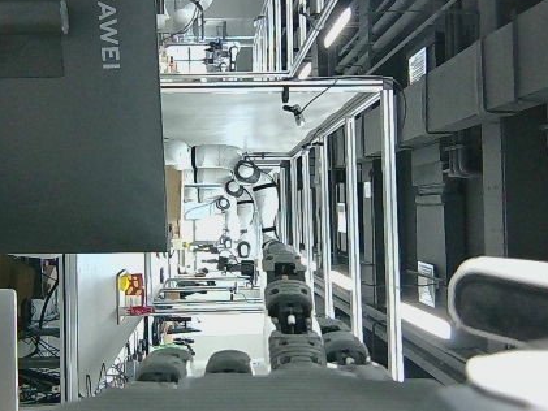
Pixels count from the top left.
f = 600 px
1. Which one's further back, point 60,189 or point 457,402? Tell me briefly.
point 60,189
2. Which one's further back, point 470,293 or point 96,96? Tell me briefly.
point 96,96
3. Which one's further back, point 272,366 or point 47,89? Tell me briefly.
point 47,89
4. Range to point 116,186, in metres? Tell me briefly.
0.664m, roughly.
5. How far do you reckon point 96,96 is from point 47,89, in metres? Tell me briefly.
That's roughly 0.053m.
